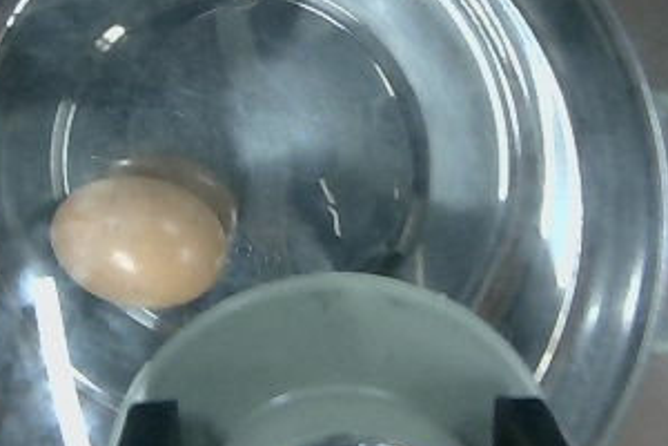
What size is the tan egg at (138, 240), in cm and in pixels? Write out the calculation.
True size ~ 4.9 cm
Edge pixels: (52, 240), (226, 240)
Size in the image = 226 - 52 = 174 px
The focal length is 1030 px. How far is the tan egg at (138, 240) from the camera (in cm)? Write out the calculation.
Depth = focal length * true size / size in the image = 1030 * 4.9 / 174 = 29.0 cm
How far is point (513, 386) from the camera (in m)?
0.16
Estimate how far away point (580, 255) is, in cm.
27.3
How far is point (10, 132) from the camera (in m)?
0.28
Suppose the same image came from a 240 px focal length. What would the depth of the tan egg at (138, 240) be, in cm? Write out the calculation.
Depth = focal length * true size / size in the image = 240 * 4.9 / 174 = 6.8 cm
